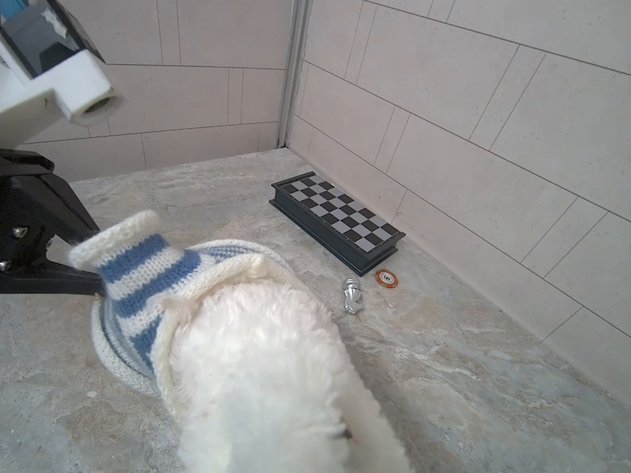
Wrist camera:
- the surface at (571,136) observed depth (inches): 18.4
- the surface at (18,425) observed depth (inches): 10.0
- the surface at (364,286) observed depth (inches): 20.2
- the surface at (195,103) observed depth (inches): 27.6
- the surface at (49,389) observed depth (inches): 11.2
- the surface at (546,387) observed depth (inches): 17.6
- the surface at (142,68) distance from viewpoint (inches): 23.5
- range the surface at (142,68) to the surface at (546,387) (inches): 33.8
